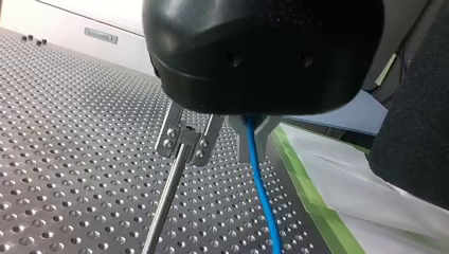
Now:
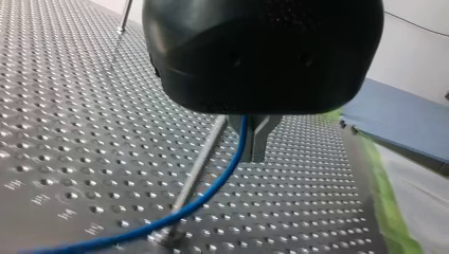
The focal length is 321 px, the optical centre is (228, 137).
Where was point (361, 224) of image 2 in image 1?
[290, 209]
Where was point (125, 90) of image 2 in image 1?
[27, 125]
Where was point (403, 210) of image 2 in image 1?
[316, 182]
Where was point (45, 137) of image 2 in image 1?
out of view
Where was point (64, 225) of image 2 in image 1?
out of view
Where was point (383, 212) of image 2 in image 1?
[303, 190]
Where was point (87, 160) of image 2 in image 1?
[18, 227]
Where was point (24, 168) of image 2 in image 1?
out of view
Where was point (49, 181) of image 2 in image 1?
out of view
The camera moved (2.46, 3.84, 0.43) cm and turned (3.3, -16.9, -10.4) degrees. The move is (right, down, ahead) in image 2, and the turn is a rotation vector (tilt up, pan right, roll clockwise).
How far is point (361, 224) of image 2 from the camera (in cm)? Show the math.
In image 1: (290, 209)
Lens distortion: small
With the camera's turn undone = (290, 209) rotated by (-3.3, 16.9, 10.4) degrees = (381, 258)
Disparity in y = 258 − 224 = 34 px
Pixels from centre = 258 − 137 = 121 px
Depth = (focal length × move down − pixels from centre × move ahead) ÷ disparity = (321 × 3.84 − 121 × 0.43) ÷ 34 = (1232.64 − 52.03) ÷ 34 = 1180.61 ÷ 34 = 34.7 cm
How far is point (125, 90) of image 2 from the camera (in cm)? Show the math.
In image 1: (27, 125)
Lens distortion: small
With the camera's turn undone = (27, 125) rotated by (-3.3, 16.9, 10.4) degrees = (144, 120)
Disparity in y = 120 − 90 = 30 px
Pixels from centre = 120 − 137 = -17 px
Depth = (focal length × move down − pixels from centre × move ahead) ÷ disparity = (321 × 3.84 − (-17) × 0.43) ÷ 30 = (1232.64 − (-7.31)) ÷ 30 = 1239.95 ÷ 30 = 41.3 cm
